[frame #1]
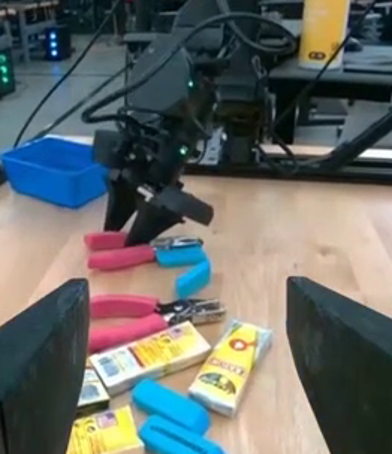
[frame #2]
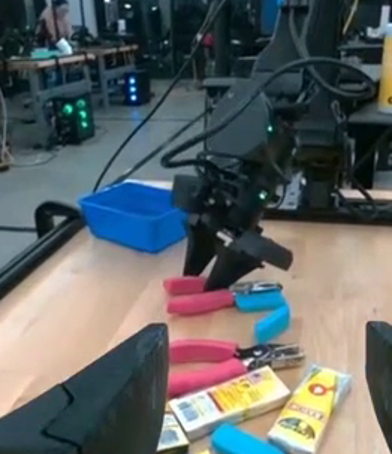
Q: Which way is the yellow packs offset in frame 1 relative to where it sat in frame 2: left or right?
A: left
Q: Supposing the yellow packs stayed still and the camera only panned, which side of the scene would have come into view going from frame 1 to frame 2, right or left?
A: left
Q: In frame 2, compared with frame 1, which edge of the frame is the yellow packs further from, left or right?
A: left
